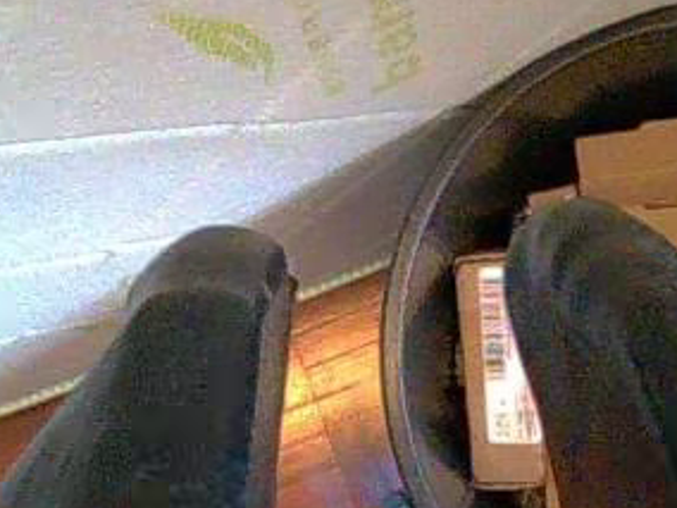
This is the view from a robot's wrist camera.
the spot at (268,389) depth estimate (cm)	7.4
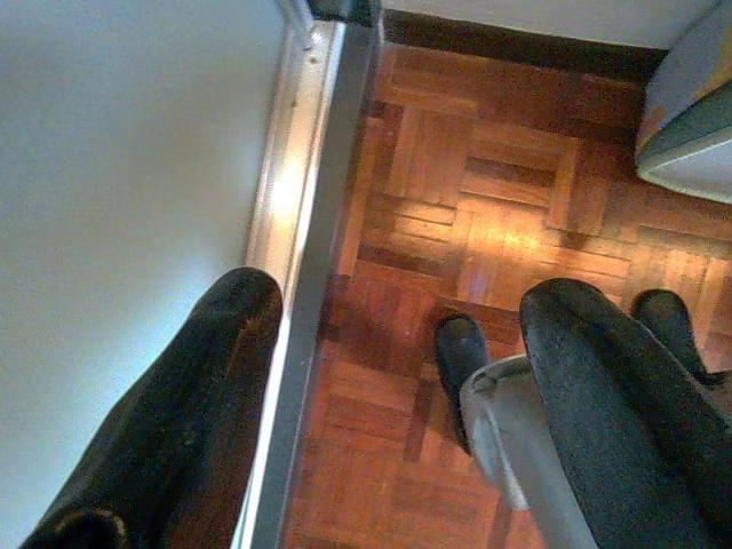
the parquet floor near (503,229) depth estimate (cm)	64.5
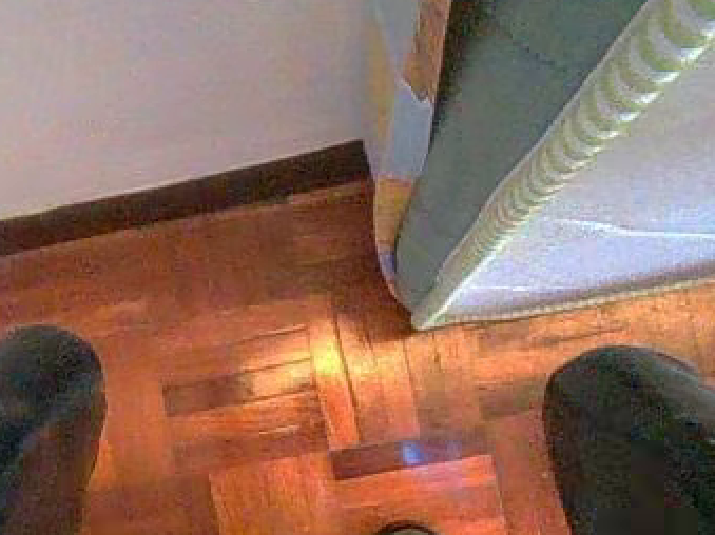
the wooden parquet floor near (260,342) depth estimate (cm)	69.5
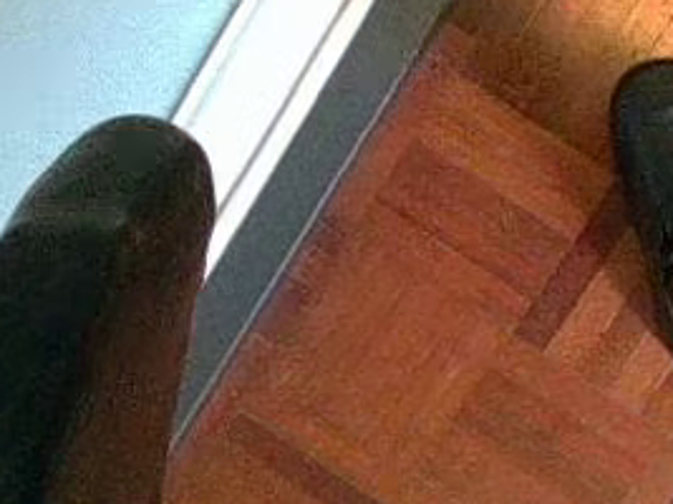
the spot at (379,265) depth estimate (cm)	66.3
